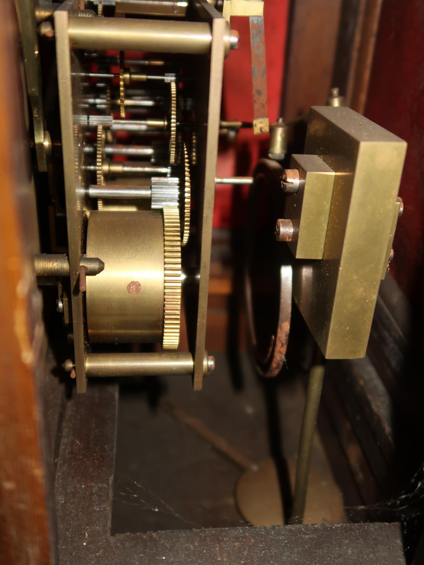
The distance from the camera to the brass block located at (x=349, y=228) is 10.9 inches.
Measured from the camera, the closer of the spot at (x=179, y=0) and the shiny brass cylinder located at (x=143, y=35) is the shiny brass cylinder located at (x=143, y=35).
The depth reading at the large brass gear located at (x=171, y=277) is 12.1 inches.
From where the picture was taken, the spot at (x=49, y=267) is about 11.5 inches away.
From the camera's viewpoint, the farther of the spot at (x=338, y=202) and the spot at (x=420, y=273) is the spot at (x=420, y=273).
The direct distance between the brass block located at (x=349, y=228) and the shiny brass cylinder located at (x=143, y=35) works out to 3.6 inches.
